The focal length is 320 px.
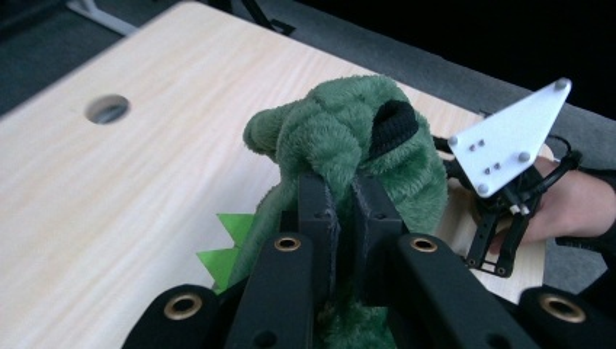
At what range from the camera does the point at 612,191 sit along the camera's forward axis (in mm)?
271

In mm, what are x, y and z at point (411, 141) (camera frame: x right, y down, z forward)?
(40, -13, 123)

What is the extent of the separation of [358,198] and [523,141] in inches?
7.05

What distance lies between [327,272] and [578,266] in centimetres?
134.5

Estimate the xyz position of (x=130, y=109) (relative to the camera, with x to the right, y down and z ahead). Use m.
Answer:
(-0.219, -0.080, 0.385)

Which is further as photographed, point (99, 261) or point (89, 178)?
point (89, 178)

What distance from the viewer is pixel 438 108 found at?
0.426 metres

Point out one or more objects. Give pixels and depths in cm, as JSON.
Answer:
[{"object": "plush toy", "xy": [342, 146], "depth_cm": 10.2}]

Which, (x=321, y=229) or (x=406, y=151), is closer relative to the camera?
(x=321, y=229)

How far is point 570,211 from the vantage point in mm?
262

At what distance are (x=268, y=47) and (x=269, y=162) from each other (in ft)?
0.678

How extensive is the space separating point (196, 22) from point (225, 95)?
0.547ft

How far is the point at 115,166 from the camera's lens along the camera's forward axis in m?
0.340

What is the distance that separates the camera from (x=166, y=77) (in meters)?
0.419

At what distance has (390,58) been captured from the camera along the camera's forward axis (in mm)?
1545

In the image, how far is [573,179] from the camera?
10.37 inches

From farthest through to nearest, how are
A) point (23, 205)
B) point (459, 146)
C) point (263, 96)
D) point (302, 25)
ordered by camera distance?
point (302, 25) → point (263, 96) → point (23, 205) → point (459, 146)

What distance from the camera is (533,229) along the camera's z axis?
26.8 cm
